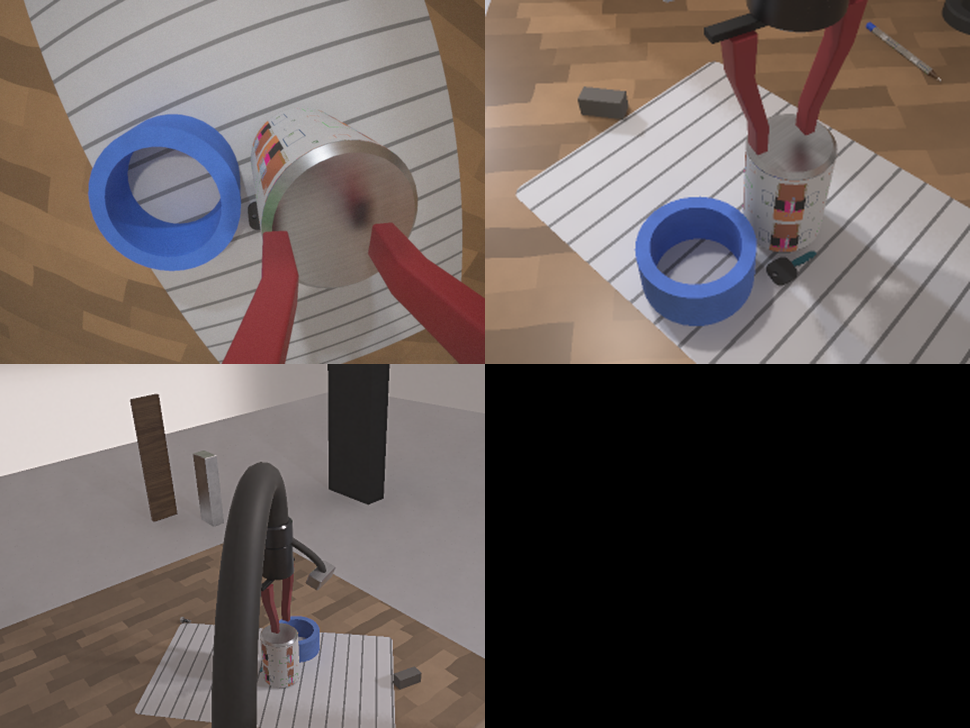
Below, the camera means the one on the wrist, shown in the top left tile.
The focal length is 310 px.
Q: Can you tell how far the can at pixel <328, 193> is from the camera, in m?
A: 0.121 metres
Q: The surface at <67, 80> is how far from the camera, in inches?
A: 8.1 inches
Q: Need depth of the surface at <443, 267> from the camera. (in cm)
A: 27.5 centimetres
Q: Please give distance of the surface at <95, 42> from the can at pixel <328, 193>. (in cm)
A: 19.3 centimetres
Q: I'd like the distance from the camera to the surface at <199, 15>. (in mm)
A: 193 millimetres
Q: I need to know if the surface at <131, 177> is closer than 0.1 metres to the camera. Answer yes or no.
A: No
